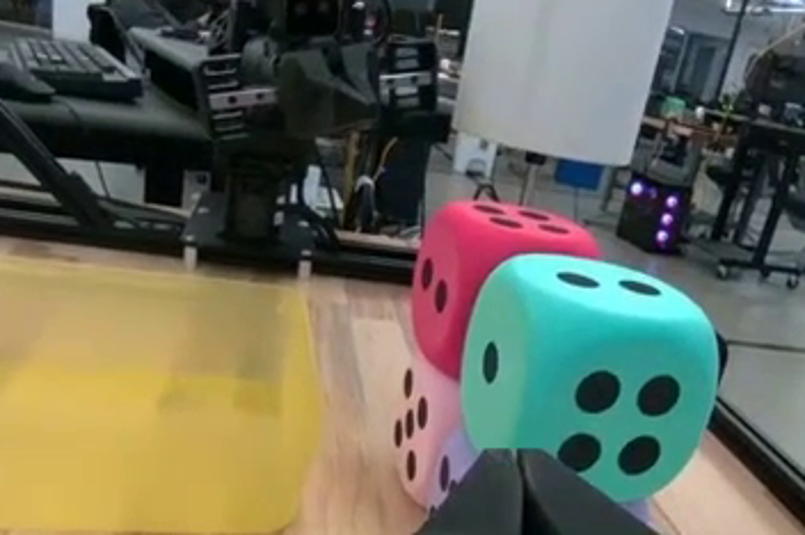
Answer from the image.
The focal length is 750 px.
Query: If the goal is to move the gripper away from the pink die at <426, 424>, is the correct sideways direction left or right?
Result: right
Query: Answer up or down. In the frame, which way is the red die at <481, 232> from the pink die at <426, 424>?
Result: up
